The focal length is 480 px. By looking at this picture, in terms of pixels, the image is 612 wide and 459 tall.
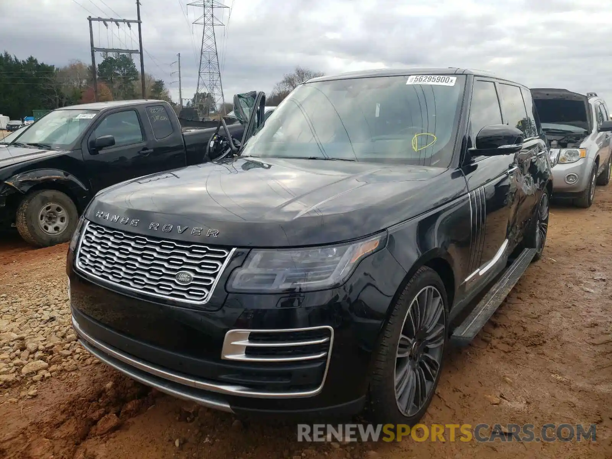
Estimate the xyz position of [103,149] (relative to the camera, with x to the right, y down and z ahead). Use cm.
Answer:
(-285, -112, 673)

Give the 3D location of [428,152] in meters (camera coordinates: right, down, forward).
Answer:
(0.78, -0.49, 3.04)

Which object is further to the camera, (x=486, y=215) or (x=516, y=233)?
(x=516, y=233)

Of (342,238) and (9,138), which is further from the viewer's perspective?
(9,138)

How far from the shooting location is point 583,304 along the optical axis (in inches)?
171

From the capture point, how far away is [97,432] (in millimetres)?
2508

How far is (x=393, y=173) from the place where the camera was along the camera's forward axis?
2.78 meters

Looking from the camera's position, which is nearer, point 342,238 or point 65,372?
point 342,238

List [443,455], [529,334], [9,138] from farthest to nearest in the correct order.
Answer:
[9,138], [529,334], [443,455]

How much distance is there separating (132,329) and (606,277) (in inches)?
193

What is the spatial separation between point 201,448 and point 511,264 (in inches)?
124

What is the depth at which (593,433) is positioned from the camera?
2559mm

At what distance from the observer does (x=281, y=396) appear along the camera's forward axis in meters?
1.94

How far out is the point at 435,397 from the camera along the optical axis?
286cm

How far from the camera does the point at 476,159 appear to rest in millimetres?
3203

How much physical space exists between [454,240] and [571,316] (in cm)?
215

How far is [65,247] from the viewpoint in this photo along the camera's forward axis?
6180 mm

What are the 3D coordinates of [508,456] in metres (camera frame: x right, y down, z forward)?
(1.01, 1.13, 2.38)

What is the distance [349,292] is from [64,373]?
2.22m

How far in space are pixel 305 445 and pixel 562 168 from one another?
795cm

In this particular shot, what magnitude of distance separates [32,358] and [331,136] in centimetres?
259

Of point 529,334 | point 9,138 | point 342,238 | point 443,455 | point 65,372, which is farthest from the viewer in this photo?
point 9,138

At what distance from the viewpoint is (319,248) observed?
1972 mm
